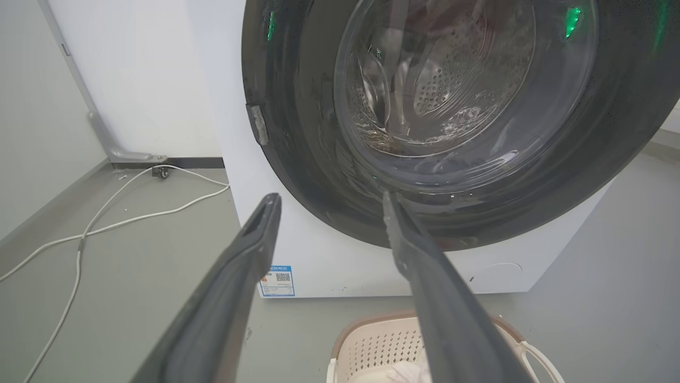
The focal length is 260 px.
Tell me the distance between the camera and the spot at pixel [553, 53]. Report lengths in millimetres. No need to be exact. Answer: 311 millimeters
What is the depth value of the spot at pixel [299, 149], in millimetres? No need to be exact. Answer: 335 millimeters
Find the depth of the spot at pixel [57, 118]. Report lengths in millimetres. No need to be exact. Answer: 783 millimeters
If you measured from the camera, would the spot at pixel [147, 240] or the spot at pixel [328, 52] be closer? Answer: the spot at pixel [328, 52]
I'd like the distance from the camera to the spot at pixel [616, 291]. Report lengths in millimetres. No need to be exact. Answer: 621 millimeters
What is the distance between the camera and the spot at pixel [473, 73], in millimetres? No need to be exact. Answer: 355 millimeters
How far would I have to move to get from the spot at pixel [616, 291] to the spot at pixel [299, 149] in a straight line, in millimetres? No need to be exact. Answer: 872 millimeters
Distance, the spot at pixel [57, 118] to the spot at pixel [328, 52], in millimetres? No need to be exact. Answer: 1017 millimeters
